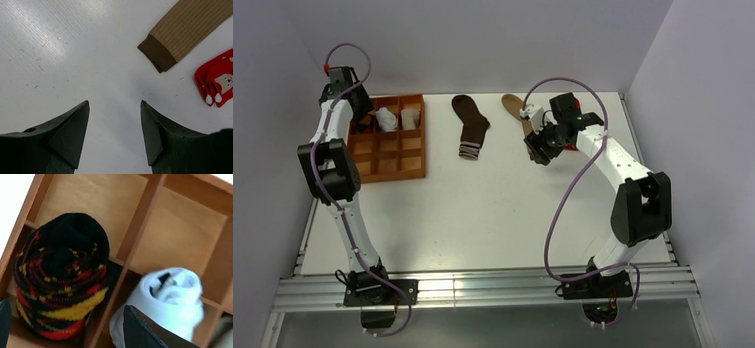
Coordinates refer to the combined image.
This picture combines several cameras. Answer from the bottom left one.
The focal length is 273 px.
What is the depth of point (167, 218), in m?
0.246
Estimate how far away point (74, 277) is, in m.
0.172
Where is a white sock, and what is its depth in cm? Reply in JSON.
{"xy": [165, 300], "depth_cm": 17.9}
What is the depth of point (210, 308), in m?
0.210
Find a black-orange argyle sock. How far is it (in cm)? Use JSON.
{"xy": [61, 276], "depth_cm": 17.0}
